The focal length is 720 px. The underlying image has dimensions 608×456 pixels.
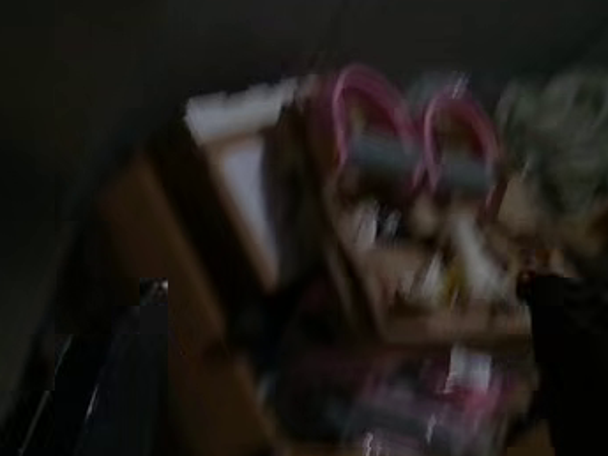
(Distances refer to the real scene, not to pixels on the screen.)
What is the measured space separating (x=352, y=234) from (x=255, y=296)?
12.2 cm

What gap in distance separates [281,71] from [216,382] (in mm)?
410

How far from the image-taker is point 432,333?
71.6 centimetres

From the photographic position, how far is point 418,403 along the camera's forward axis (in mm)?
742

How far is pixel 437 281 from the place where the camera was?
764 millimetres

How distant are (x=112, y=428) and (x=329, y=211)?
639 millimetres

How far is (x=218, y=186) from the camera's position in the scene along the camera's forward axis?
2.473 feet

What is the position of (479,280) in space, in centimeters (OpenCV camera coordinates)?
(19.3, 5.7, 79.8)

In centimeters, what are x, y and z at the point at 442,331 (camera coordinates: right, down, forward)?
(13.8, 10.3, 72.3)

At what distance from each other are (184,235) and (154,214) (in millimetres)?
42

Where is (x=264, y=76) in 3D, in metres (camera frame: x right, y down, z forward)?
(-0.052, -0.193, 0.897)

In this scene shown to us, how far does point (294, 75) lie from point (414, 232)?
287 mm

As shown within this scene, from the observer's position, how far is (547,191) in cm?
119.8

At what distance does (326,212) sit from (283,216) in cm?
6.6

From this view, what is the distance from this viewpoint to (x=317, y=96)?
2.312ft

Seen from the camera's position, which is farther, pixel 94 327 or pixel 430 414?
pixel 430 414

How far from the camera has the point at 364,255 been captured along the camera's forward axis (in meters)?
0.727

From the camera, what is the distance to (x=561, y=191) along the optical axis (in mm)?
1182

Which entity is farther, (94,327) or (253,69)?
(253,69)

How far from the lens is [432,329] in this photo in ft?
2.354

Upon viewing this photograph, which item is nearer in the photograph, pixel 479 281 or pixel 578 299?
pixel 578 299
